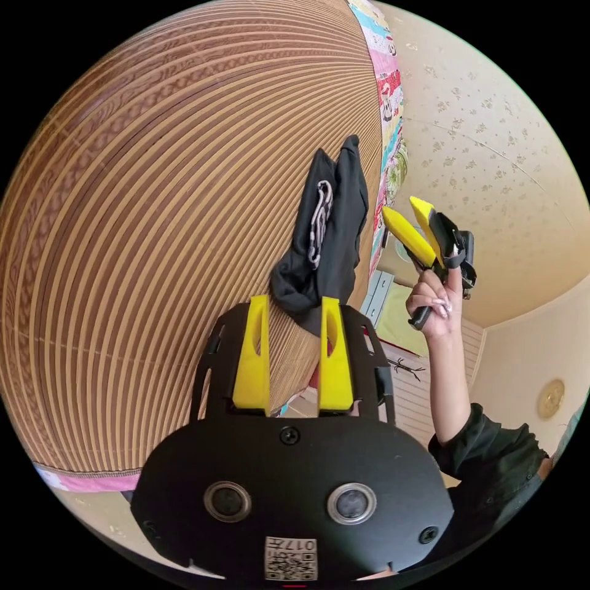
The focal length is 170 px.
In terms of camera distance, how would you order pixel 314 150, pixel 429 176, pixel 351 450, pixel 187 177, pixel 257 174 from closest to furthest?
pixel 351 450, pixel 187 177, pixel 257 174, pixel 314 150, pixel 429 176

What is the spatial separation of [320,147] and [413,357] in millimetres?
3208

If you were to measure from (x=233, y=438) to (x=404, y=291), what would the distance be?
121.75 inches

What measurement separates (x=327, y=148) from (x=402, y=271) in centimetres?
273.2

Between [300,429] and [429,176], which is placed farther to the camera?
[429,176]

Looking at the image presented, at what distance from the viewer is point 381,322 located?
100.89 inches

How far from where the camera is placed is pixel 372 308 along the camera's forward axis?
2507 mm

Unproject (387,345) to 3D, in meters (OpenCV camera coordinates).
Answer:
(1.499, 0.715, 2.626)

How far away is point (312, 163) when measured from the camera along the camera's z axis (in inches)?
7.03

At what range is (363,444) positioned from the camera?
4.3cm

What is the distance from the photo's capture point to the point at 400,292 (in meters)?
2.574

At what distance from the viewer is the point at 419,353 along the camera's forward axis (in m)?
2.281

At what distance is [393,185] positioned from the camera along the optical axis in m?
0.878

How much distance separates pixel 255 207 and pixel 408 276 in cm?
292.7

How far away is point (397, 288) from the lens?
8.544ft

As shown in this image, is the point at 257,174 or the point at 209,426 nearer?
the point at 209,426

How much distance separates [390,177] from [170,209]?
1239 mm

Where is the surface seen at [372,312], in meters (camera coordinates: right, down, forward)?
(1.138, 0.147, 2.492)

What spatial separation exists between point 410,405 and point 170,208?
350.3 centimetres

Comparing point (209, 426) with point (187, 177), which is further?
point (187, 177)

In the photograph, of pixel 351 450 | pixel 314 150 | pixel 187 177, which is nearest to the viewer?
pixel 351 450

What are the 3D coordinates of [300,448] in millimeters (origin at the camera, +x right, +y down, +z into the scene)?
(1, 45, 43)

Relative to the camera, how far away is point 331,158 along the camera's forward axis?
0.205m
